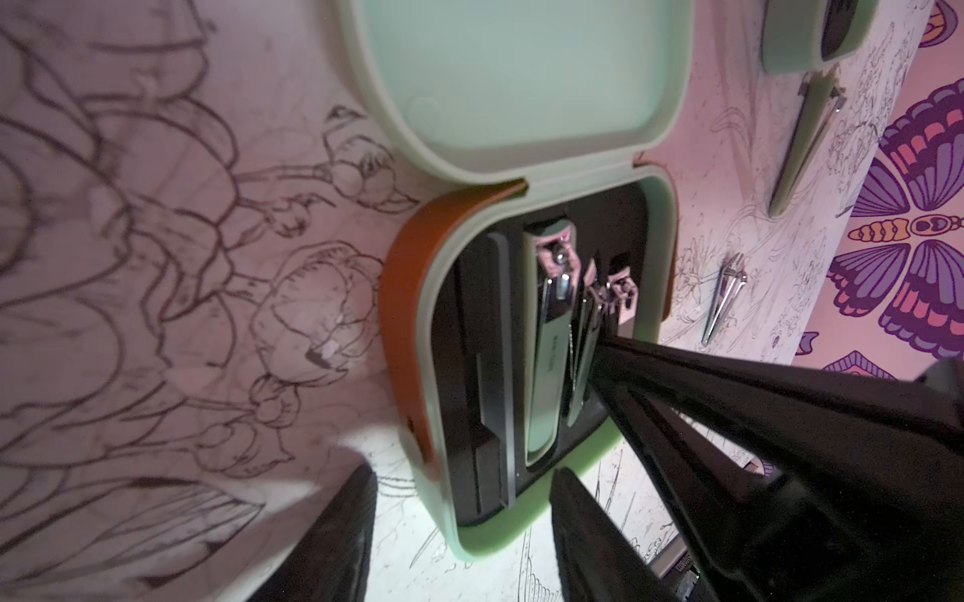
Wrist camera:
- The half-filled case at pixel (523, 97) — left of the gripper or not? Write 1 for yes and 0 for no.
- 0
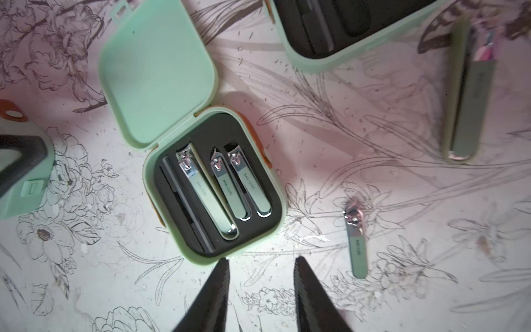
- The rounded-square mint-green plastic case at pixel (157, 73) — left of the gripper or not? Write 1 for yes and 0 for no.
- 1
